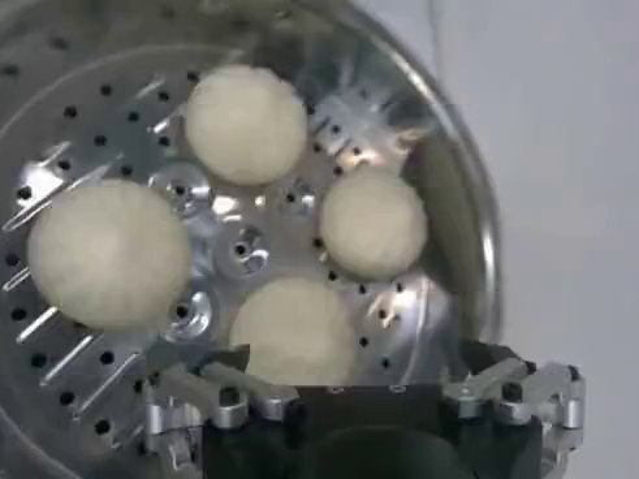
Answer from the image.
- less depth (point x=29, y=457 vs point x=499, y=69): Point x=29, y=457
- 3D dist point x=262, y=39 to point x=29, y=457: 26.9 centimetres
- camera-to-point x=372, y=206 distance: 26.5 centimetres
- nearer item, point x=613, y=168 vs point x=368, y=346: Point x=368, y=346
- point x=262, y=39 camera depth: 28.8 centimetres
